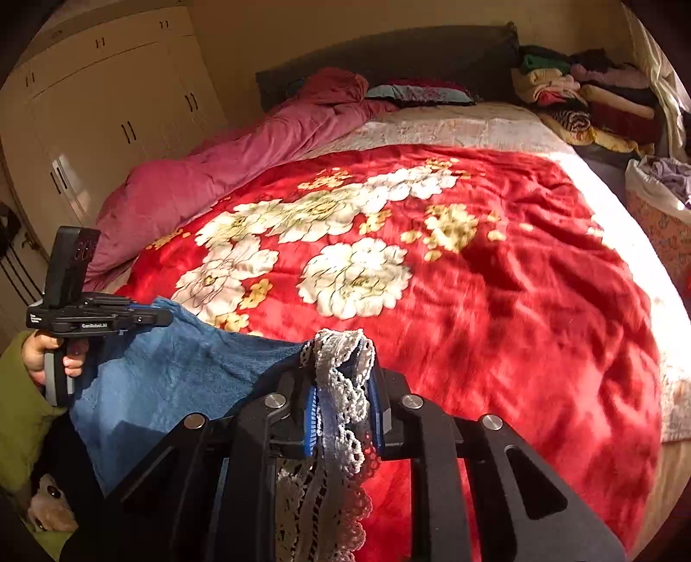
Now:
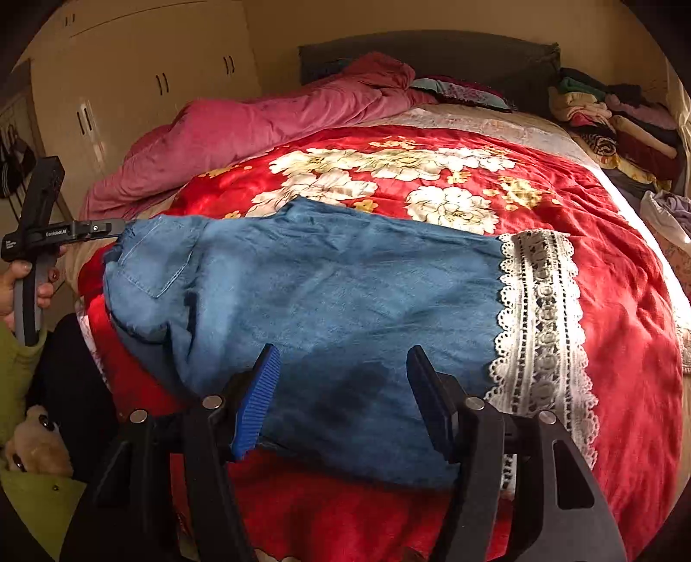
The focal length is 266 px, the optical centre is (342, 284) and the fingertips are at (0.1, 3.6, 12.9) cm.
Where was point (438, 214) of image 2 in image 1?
[333, 289]
